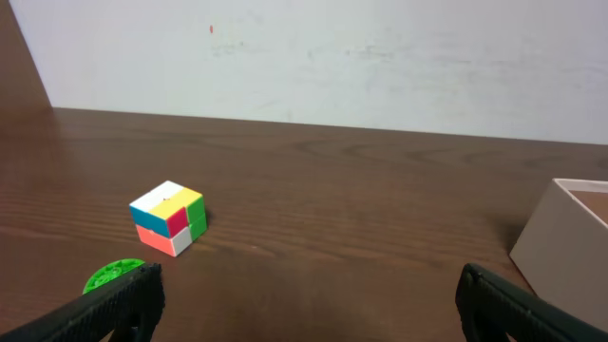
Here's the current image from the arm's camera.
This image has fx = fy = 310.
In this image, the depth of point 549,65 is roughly 53 centimetres.
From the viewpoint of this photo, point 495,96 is 56 centimetres away.
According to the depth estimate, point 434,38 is 52 centimetres from the camera.
